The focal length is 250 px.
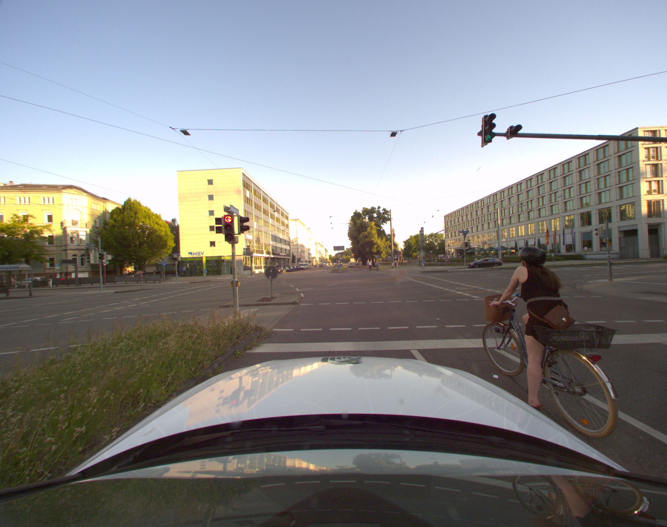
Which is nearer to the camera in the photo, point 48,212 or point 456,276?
point 456,276

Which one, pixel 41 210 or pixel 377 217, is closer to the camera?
pixel 41 210

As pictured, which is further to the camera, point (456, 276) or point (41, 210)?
point (41, 210)

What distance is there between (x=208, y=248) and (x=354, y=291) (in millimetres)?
49435

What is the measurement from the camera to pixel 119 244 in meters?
45.9

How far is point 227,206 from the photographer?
307 inches

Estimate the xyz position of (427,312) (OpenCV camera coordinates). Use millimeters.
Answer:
(2768, 1534, 7725)

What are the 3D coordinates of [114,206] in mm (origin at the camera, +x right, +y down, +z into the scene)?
(-47766, -11669, 53371)

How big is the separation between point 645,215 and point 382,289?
60.1 meters

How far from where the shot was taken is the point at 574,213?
5664 cm

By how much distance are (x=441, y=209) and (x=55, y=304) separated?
27130mm

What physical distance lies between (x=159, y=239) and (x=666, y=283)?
6379 centimetres

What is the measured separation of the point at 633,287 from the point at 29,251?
73933 mm

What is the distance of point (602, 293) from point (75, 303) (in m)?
27.4

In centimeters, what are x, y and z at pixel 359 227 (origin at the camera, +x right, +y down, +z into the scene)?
(578, -945, 6828)

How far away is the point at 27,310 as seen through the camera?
12921mm

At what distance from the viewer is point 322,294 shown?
41.1ft

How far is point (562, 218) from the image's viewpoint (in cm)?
5955

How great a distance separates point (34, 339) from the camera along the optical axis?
664cm

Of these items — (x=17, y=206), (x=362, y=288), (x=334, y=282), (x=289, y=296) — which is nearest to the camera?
(x=289, y=296)

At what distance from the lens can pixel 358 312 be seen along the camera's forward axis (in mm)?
7882

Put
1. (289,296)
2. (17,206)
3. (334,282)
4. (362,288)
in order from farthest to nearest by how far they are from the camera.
(17,206)
(334,282)
(362,288)
(289,296)

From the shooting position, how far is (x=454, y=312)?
754cm
